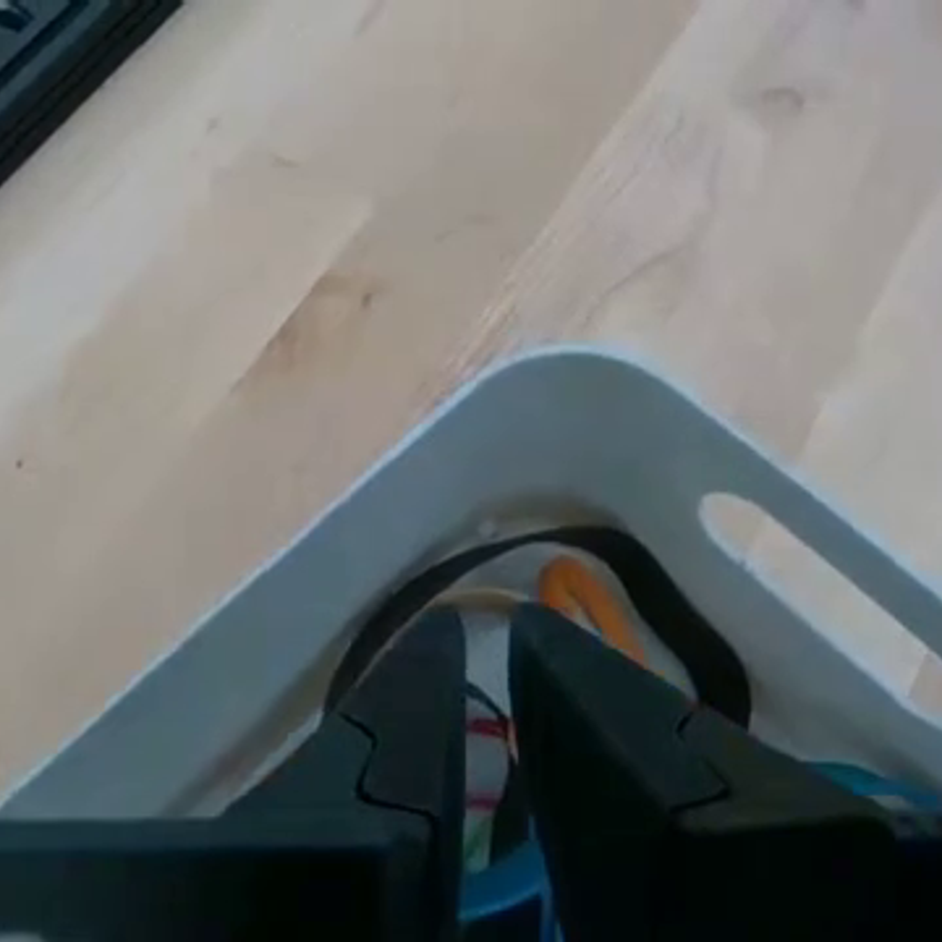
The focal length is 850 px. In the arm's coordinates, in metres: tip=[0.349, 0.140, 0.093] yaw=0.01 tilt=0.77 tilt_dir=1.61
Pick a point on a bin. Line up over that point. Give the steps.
Bin: at (574, 417)
Spot straight below the gripper: (458, 733)
Gap right in the picture ≈ 0.021 m
Gap up in the picture ≈ 0.047 m
Picture right, in the arm's axes = (cos(yaw), sin(yaw)) = (cos(0.01), sin(0.01)) = (1.000, 0.010)
Picture up, in the arm's axes = (-sin(yaw), cos(yaw)) = (-0.010, 1.000)
Move = gap right × picture right + gap up × picture up = 0.021 × (1.000, 0.010) + 0.047 × (-0.010, 1.000) = (0.021, 0.047) m
Goal = tip + move = (0.349, 0.140) + (0.021, 0.047) = (0.370, 0.187) m
Length of the move = √(0.021² + 0.047²) = 0.051 m
Lined up before moving (within 0.02 m)? 0.051 ≥ 0.02, so no
